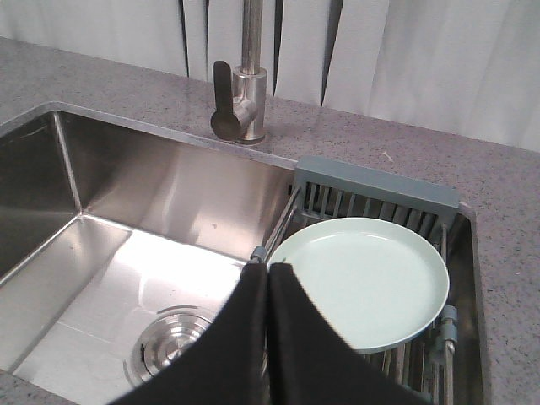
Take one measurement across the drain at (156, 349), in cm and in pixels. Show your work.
Physical span ~ 12.0 cm
Edge pixels: (130, 378), (195, 307)
Apparent span = sqrt((195 - 130)**2 + (378 - 307)**2) = 96 px
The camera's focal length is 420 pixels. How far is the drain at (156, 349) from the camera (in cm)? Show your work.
Distance from the camera = focal length * physical span / apparent span = 420 * 12.0 / 96 = 52.5 cm
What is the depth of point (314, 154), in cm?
55.6
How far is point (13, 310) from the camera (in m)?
0.566
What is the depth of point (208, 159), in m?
0.581
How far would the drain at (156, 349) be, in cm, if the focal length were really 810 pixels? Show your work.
Distance from the camera = focal length * physical span / apparent span = 810 * 12.0 / 96 = 101.2 cm
